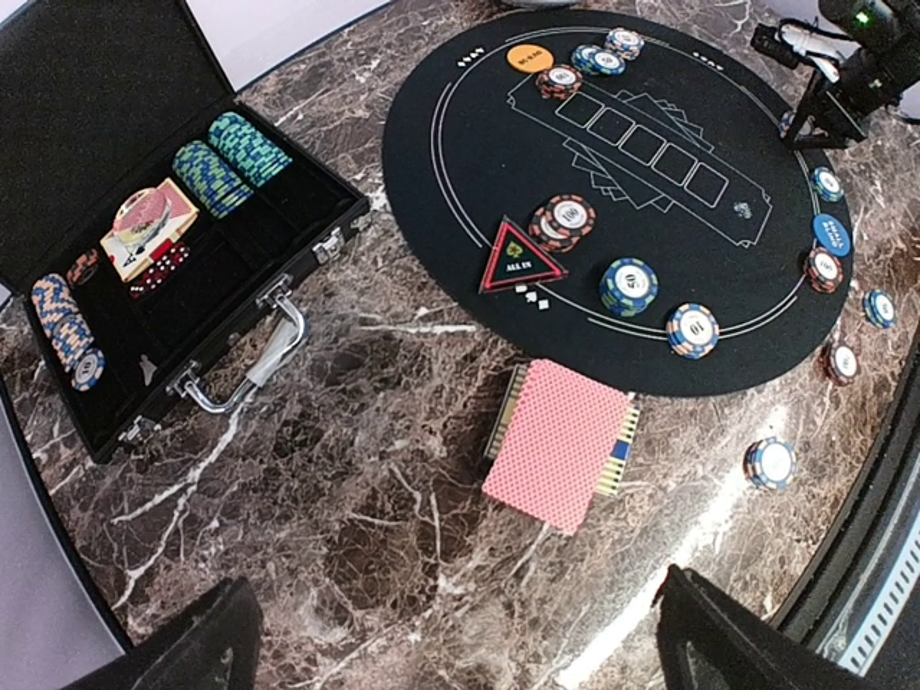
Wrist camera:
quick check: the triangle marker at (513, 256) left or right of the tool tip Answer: right
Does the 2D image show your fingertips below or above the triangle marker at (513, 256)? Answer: below
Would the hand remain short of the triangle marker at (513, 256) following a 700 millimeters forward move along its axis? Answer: no
